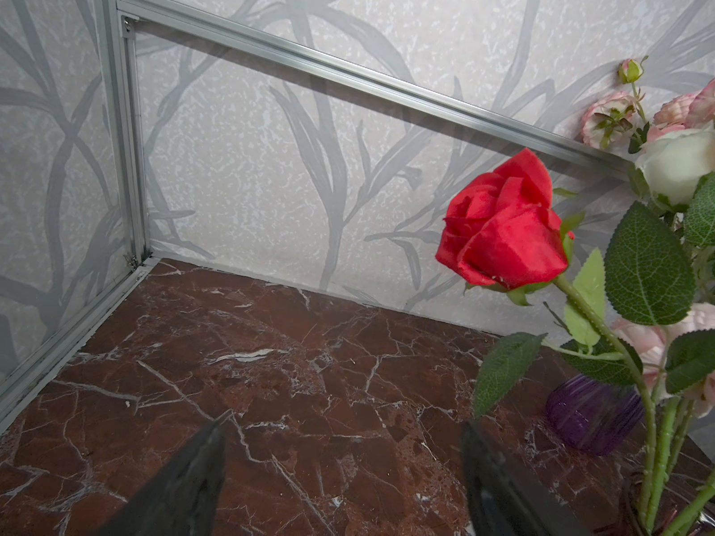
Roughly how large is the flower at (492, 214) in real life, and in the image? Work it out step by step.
Real span ~ 5.1 cm
Endpoints: (484, 173), (509, 289)
Span in pixels = sqrt((509 - 484)**2 + (289 - 173)**2) = 119 px
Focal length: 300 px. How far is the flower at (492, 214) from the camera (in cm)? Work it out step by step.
Distance = focal length * real span / span in pixels = 300 * 5.1 / 119 = 12.9 cm
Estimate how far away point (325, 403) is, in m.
0.45
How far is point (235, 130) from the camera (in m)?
0.53
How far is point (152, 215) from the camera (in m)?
0.61
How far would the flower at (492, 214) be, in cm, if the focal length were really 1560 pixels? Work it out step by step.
Distance = focal length * real span / span in pixels = 1560 * 5.1 / 119 = 66.9 cm
